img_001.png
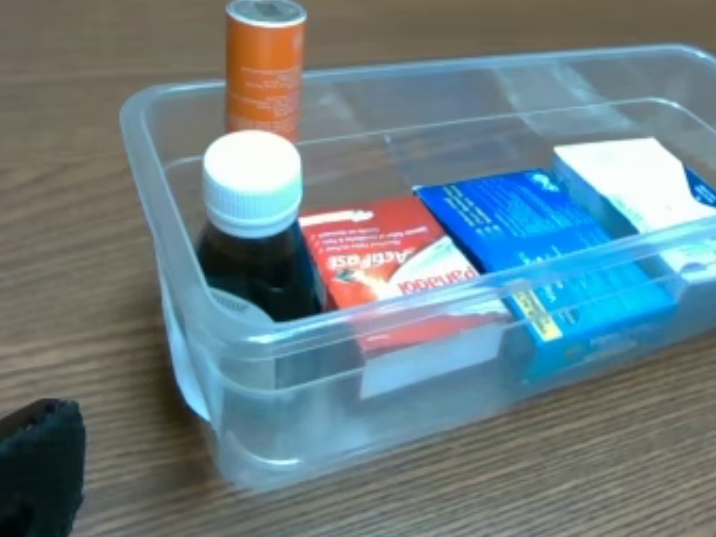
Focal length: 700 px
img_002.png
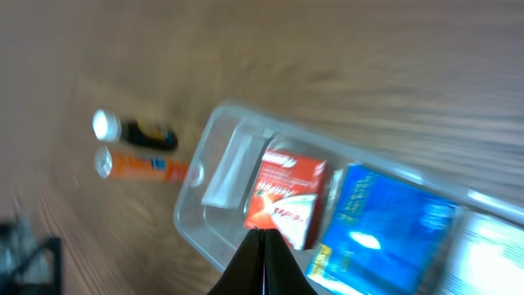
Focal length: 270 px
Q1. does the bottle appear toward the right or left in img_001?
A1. Left.

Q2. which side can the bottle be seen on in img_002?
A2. Left.

